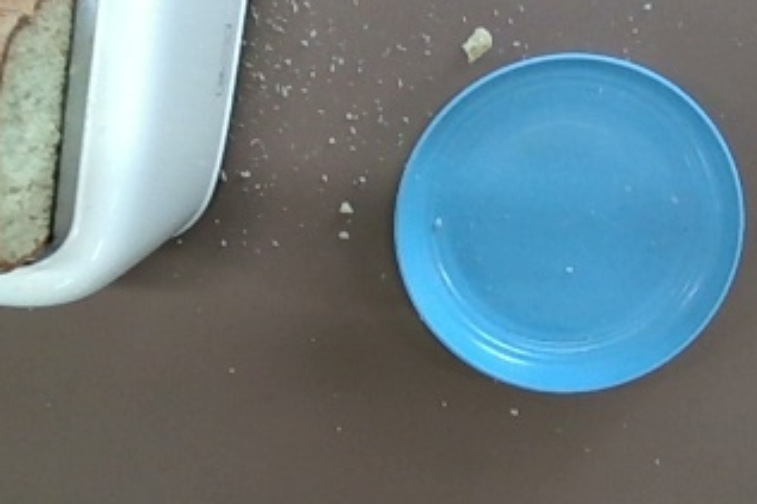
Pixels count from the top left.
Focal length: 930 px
Query: How wide is the blue plate seen at (x=571, y=199), so I know how far to open the claw? Roughly is fine.
Result: 20 cm.
